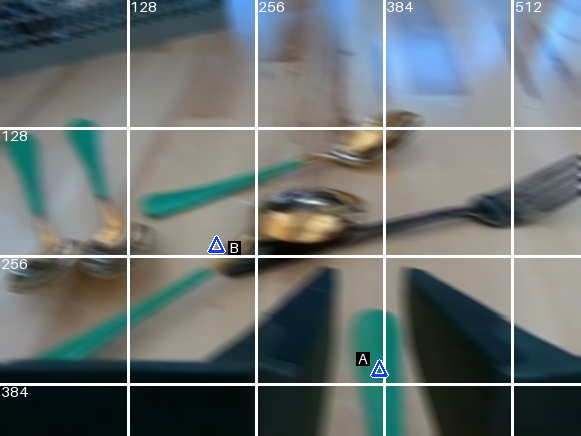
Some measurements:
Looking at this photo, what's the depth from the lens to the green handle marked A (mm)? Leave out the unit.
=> 157
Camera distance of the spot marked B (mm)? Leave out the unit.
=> 214
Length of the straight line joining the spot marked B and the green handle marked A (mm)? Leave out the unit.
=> 106
